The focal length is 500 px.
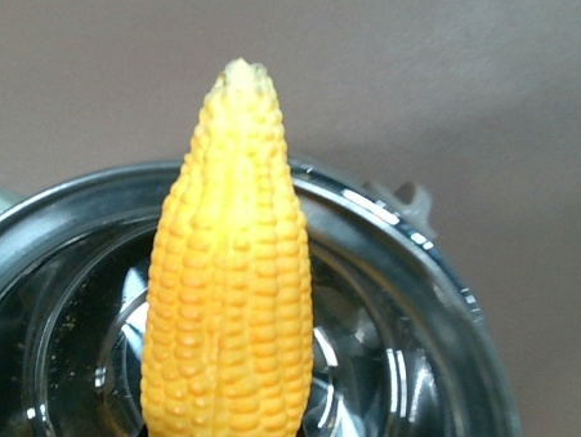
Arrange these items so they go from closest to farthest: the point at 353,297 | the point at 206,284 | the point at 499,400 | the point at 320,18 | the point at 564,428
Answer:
the point at 206,284, the point at 499,400, the point at 353,297, the point at 320,18, the point at 564,428

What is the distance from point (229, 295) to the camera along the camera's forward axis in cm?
11.1

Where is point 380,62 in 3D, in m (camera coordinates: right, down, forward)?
(0.049, -0.086, 0.283)

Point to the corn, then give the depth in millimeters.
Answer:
(229,311), 112 millimeters

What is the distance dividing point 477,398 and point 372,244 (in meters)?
0.07

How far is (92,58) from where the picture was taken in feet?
0.92

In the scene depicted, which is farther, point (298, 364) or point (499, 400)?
point (499, 400)

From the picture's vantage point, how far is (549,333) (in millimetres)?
297

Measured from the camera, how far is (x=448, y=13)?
28.2cm

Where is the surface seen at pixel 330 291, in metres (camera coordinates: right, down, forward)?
(0.017, 0.032, 0.216)

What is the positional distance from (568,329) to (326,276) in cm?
17.9

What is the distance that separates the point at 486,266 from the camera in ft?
0.96

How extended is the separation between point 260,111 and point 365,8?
0.19 m

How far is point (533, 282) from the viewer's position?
29.5 centimetres

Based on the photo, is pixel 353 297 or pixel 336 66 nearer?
pixel 353 297

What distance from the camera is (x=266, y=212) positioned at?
115mm

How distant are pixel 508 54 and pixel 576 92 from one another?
4.3 centimetres

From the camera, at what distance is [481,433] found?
0.568ft
